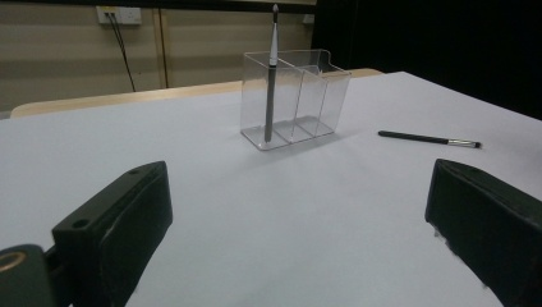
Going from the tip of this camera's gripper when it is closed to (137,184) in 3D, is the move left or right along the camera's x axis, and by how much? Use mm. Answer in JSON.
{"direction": "left", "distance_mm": 43}

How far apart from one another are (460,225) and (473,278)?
0.613 feet

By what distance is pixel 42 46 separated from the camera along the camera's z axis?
3.635 ft

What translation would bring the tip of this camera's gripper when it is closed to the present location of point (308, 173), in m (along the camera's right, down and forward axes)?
(0.032, 0.014, 0.194)

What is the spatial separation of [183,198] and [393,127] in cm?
33.6

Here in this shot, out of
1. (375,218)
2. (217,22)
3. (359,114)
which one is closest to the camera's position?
(375,218)

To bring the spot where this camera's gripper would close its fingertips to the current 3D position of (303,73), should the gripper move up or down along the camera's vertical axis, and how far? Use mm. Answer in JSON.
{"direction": "up", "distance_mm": 94}

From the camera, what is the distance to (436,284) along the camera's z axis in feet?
0.678

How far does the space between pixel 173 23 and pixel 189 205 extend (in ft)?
4.522

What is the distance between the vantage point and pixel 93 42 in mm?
1201

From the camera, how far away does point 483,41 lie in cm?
98.8

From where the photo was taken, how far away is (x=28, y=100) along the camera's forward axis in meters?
1.167

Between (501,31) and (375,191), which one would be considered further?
(501,31)

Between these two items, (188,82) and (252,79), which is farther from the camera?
(188,82)

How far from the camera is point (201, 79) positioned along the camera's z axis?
63.23 inches

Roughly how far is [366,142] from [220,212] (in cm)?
23.3

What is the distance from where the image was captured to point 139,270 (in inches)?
2.70

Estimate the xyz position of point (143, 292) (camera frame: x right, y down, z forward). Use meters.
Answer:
(-0.083, 0.090, 0.179)

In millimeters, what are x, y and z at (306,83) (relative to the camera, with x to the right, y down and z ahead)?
(39, -78, 311)

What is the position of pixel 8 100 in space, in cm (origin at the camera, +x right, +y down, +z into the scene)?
(-107.7, -21.8, 112.8)

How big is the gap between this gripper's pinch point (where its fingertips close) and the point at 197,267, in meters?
0.128

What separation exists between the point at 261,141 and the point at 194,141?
0.081 meters

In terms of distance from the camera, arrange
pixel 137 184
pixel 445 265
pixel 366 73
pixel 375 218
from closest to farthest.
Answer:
1. pixel 137 184
2. pixel 445 265
3. pixel 375 218
4. pixel 366 73

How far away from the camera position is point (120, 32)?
1.243 m

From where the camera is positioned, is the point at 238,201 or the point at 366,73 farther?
the point at 366,73

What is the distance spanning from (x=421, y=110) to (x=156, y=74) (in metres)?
1.317

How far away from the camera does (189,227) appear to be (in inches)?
8.95
